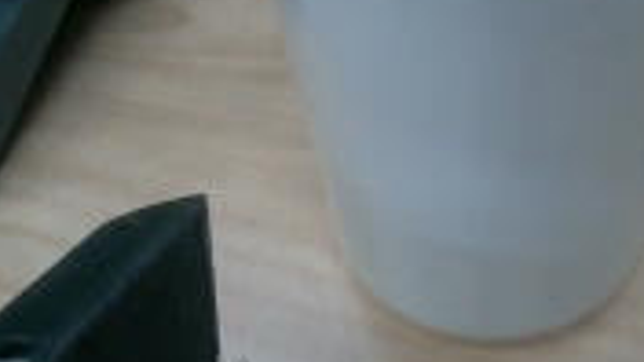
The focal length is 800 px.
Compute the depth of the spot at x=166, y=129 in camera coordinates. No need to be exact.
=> ~210 mm
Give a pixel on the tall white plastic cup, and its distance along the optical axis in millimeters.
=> x=503, y=45, 98 mm
